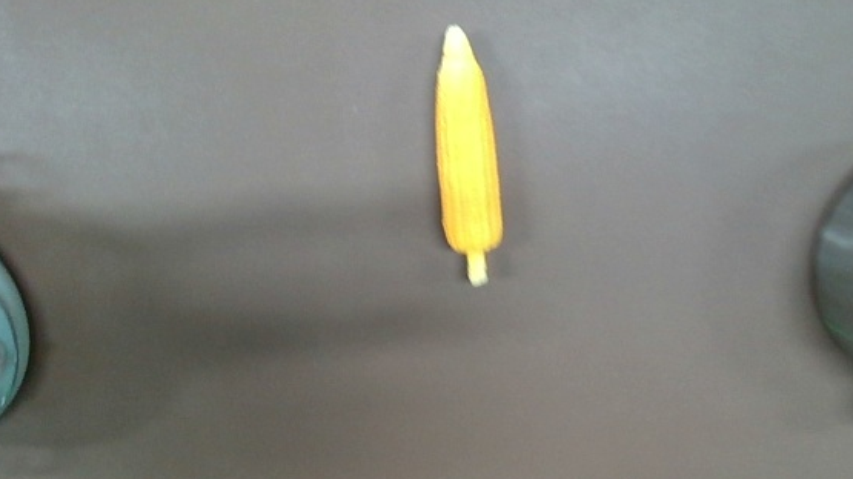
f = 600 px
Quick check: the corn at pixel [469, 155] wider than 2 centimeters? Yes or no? yes
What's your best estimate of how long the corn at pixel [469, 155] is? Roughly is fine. 22 centimeters
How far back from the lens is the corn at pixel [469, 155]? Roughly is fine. 48 centimeters
